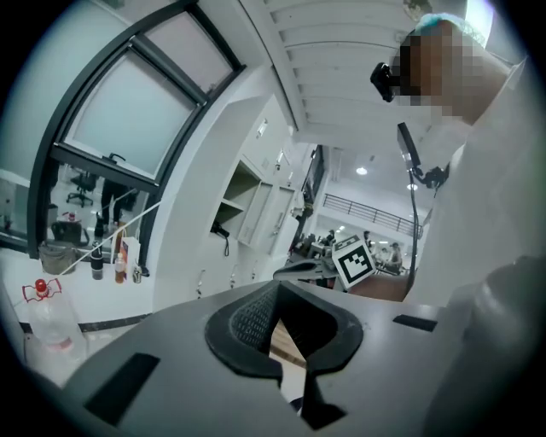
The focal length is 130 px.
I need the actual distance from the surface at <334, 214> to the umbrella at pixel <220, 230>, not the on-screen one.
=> 639.2 cm
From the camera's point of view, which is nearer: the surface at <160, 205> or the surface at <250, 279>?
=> the surface at <160, 205>
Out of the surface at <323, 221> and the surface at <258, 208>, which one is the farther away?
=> the surface at <323, 221>
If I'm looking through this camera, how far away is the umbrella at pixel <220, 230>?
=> 72.8 cm
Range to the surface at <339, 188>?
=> 617.1 cm
